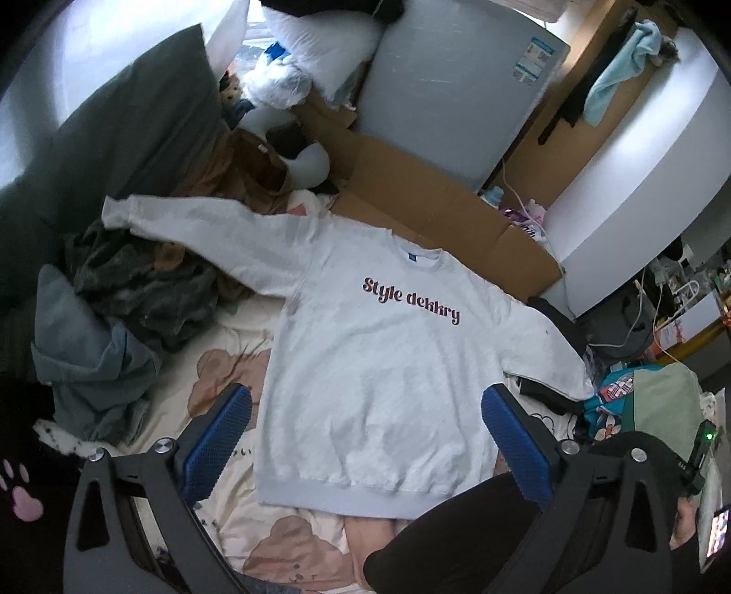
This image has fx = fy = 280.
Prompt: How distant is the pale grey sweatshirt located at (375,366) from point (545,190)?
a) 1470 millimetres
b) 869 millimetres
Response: b

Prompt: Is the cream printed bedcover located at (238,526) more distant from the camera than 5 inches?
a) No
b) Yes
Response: b

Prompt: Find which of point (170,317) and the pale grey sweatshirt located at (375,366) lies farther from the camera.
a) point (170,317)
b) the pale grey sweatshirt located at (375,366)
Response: b

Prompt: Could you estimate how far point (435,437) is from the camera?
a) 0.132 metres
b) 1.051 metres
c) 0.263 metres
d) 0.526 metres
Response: d

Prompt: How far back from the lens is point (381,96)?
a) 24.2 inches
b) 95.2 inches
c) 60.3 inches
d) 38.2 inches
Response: a

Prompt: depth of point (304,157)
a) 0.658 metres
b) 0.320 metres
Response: a

